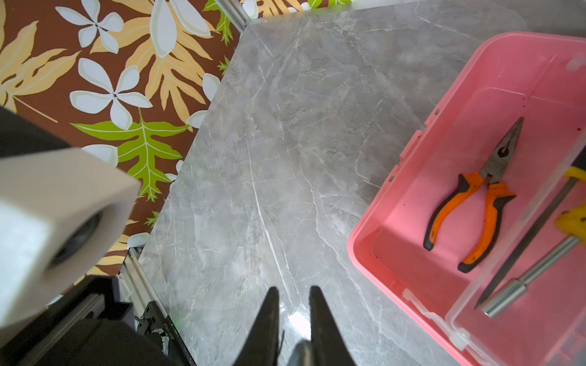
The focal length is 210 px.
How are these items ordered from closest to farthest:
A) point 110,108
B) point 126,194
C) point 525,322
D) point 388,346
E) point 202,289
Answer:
point 126,194 < point 525,322 < point 388,346 < point 202,289 < point 110,108

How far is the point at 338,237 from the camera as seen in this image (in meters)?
0.309

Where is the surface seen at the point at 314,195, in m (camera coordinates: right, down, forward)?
(0.037, 0.021, 0.347)

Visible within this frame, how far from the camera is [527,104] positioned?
0.770 ft

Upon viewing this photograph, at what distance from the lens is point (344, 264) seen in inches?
11.60

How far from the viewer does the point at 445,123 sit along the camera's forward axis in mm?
242

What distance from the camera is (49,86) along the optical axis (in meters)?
0.409

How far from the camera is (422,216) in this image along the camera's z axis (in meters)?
0.259

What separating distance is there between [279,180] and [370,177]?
0.164m

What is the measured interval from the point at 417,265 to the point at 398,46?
318 millimetres

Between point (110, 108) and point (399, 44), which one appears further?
point (110, 108)

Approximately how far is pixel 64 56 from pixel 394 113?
2.078 feet

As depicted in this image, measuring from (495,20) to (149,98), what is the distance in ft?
2.286

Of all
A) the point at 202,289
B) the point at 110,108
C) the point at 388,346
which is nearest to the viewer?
the point at 388,346

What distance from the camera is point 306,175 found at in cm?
36.6

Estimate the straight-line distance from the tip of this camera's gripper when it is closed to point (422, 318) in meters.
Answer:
0.155

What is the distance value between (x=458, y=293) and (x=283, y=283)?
0.228 m

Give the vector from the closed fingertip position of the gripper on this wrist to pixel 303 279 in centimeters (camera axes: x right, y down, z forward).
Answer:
(1.8, 9.1, 22.5)

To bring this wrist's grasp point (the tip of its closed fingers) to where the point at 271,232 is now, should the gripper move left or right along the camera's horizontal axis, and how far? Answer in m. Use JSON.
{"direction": "left", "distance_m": 0.037}

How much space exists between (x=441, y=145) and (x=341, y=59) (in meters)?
0.235

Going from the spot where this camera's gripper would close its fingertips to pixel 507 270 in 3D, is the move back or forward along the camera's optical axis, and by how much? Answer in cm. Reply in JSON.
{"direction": "forward", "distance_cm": 6.4}

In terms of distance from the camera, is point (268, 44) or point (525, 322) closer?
point (525, 322)

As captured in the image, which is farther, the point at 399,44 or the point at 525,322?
the point at 399,44

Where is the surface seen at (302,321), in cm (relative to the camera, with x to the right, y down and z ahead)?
(1.4, 19.1, 30.3)

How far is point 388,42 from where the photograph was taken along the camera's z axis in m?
0.351

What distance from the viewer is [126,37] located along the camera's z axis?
18.55 inches

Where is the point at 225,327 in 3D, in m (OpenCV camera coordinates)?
(-0.120, 0.244, 0.369)
